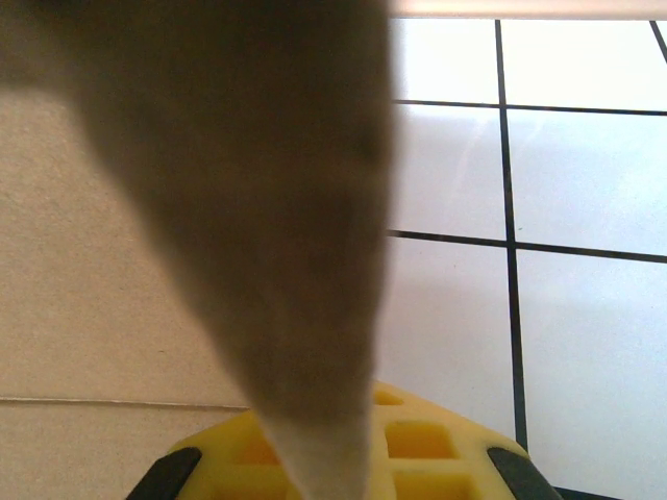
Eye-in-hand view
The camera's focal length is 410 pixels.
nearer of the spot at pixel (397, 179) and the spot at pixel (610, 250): spot at pixel (610, 250)
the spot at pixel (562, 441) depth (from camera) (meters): 0.144
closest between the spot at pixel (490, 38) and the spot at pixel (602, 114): spot at pixel (602, 114)
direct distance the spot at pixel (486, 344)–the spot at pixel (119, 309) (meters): 0.134
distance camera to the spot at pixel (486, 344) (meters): 0.166
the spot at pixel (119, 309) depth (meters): 0.120
